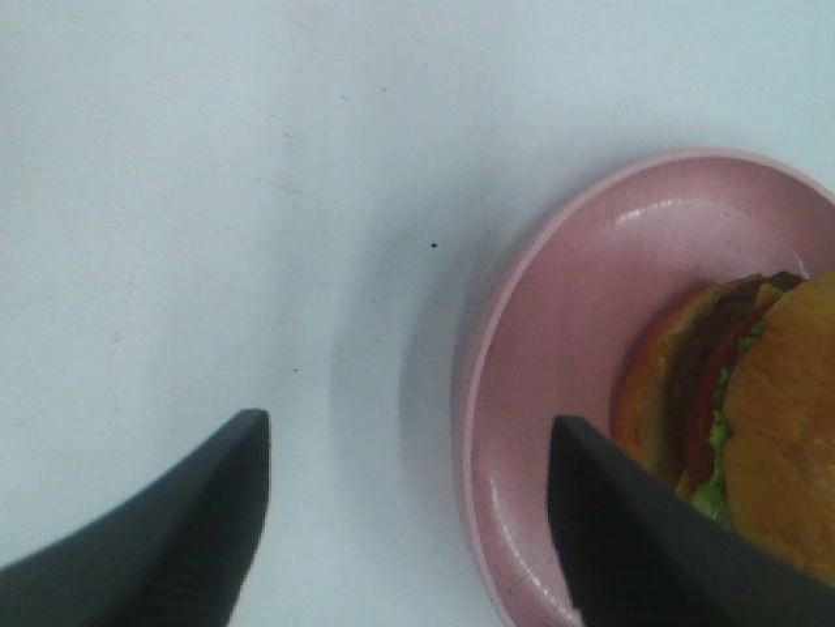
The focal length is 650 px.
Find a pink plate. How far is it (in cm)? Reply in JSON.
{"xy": [574, 315], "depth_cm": 24.5}
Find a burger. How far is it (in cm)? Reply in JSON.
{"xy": [773, 416], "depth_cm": 19.0}
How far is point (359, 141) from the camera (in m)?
0.221
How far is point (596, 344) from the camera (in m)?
0.249
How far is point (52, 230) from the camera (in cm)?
19.4
